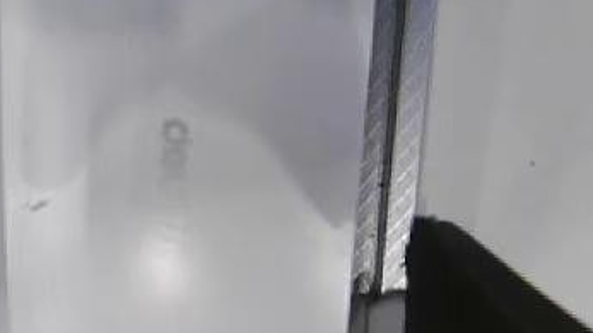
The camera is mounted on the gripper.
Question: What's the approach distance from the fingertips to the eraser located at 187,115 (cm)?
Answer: 3.6 centimetres

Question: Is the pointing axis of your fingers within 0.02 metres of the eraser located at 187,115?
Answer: Yes

